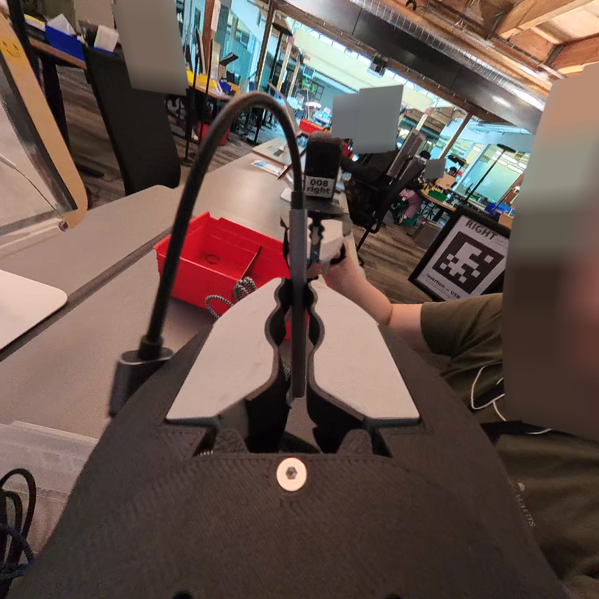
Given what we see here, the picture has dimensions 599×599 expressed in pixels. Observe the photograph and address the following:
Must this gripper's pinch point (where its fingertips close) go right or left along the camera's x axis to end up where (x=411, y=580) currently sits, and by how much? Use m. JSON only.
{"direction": "right", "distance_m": 0.017}

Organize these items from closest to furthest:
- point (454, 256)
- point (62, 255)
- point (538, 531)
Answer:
point (538, 531), point (62, 255), point (454, 256)

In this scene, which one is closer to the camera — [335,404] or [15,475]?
[335,404]

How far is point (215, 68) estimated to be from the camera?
9.563 ft

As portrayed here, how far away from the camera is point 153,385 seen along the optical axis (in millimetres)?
72

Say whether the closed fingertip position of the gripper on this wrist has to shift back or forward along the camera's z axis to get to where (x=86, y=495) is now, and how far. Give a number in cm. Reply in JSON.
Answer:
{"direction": "back", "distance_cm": 9.4}

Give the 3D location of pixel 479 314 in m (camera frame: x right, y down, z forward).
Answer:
(0.317, 0.026, 0.444)

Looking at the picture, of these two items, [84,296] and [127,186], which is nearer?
[84,296]

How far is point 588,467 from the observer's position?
266 mm

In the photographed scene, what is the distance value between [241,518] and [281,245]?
581 millimetres

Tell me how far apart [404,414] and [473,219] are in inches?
36.47

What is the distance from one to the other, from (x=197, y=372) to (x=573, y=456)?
1.375 ft

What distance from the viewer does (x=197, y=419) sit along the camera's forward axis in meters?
0.064

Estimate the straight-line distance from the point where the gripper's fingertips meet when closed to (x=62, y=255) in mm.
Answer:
540

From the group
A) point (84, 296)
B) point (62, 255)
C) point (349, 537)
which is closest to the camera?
point (349, 537)

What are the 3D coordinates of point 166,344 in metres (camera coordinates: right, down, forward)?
(-0.213, 0.072, 0.402)

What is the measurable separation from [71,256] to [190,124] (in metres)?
3.970

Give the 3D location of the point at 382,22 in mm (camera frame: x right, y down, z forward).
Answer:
(1467, -4904, 4451)

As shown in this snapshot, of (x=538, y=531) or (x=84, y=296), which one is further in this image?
(x=84, y=296)

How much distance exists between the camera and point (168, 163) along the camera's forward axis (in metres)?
1.103

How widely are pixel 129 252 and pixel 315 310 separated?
576mm

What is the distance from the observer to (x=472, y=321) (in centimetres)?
44.3

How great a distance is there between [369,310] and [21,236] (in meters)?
0.513

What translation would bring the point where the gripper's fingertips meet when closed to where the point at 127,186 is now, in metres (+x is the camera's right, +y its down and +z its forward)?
(-0.598, -0.384, 0.728)

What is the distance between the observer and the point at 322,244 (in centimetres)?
26.3

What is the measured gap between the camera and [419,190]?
13.952 ft

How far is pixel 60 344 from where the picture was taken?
0.344 metres
